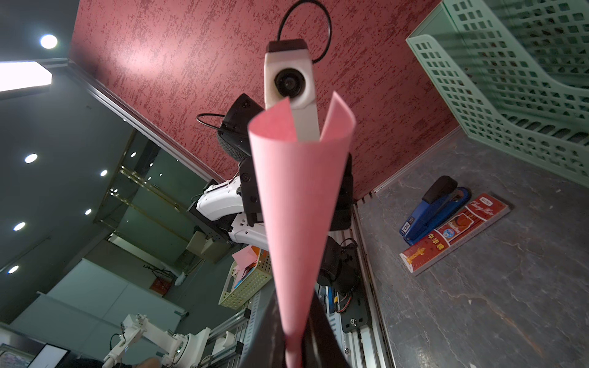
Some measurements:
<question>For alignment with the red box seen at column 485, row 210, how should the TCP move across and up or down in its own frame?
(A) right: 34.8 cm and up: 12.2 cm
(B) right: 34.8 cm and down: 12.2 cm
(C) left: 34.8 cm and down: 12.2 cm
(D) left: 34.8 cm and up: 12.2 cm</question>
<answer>B</answer>
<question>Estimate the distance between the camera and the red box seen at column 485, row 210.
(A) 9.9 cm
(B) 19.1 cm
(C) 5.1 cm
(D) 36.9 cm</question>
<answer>D</answer>
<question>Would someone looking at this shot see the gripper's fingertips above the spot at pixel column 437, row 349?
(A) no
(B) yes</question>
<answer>B</answer>
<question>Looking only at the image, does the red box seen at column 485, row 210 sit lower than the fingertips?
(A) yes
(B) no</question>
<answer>B</answer>
